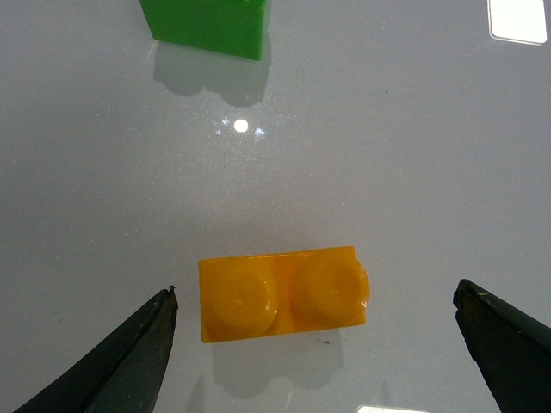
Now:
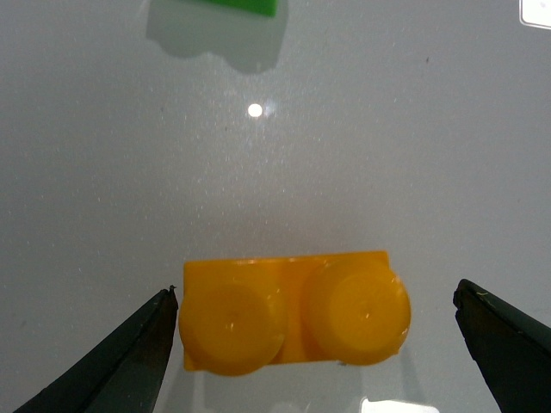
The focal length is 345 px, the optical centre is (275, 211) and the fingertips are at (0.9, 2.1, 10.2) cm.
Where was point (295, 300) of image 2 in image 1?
[284, 285]
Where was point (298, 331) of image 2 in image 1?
[287, 307]
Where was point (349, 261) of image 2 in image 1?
[324, 253]
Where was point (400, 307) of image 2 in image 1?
[362, 285]
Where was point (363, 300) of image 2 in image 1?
[334, 280]
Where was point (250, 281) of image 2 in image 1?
[251, 270]
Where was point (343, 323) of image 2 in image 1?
[320, 297]
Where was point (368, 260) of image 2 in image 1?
[339, 252]
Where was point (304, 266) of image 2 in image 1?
[290, 259]
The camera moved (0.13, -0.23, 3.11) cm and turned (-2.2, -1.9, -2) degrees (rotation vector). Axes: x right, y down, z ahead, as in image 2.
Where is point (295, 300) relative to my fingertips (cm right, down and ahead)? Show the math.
Match in image 1: (284, 285)
Lens distortion: small
Without the rotation = (284, 285) rotated by (2.2, 1.9, 2) degrees = (293, 272)
Disparity in y = 272 - 300 = -28 px
Pixels from centre = 272 - 211 = 61 px
Depth = (focal length * move down - pixels from centre * move ahead) / disparity = (345 * (-0.23) - 61 * 3.11) / (-28) = (-79.35 - 189.71) / (-28) = -269.06 / (-28) = 9.6 cm
Right of the camera = (x - centre x) * depth / focal length = (295 - 275) * 9.6 / 345 = 0.6 cm
Down from the camera = (y - centre y) * depth / focal length = (300 - 211) * 9.6 / 345 = 2.5 cm
Offset = (right, down, depth) - fingertips = (0.6, 2.5, 9.6) - (0.9, 2.1, 10.2) = (-0.3, 0.4, -0.6) cm
Between the fingers? yes
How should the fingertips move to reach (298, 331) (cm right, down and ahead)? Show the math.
Match in image 1: (287, 307)
Lens distortion: small
Without the rotation = (287, 307) rotated by (2.2, 1.9, 2) degrees = (295, 294)
Disparity in y = 294 - 331 = -37 px
Pixels from centre = 294 - 211 = 83 px
Depth = (focal length * move down - pixels from centre * move ahead) / disparity = (345 * (-0.23) - 83 * 3.11) / (-37) = (-79.35 - 258.13) / (-37) = -337.48 / (-37) = 9.1 cm
Right of the camera = (x - centre x) * depth / focal length = (298 - 275) * 9.1 / 345 = 0.6 cm
Down from the camera = (y - centre y) * depth / focal length = (331 - 211) * 9.1 / 345 = 3.2 cm
Offset = (right, down, depth) - fingertips = (0.6, 3.2, 9.1) - (0.9, 2.1, 10.2) = (-0.3, 1.1, -1.1) cm
Between the fingers? yes
